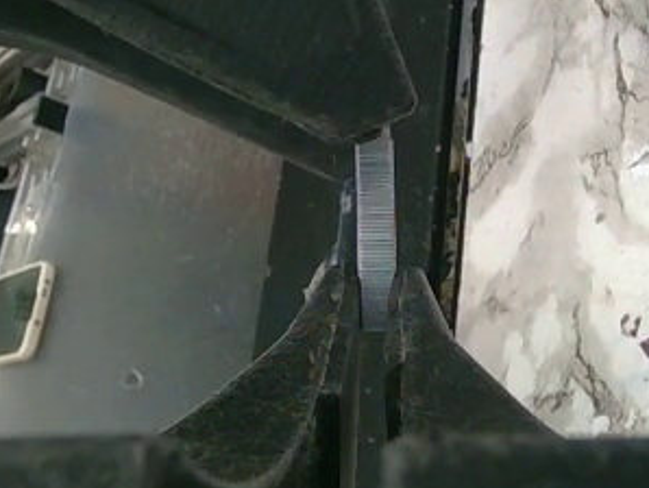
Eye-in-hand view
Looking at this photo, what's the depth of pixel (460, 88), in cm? 40.2cm
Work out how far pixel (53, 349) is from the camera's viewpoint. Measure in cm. 68.6cm
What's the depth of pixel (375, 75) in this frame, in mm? 111mm
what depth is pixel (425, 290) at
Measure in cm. 13.1cm
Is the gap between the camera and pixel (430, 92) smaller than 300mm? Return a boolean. false
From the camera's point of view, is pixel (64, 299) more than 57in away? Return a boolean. false
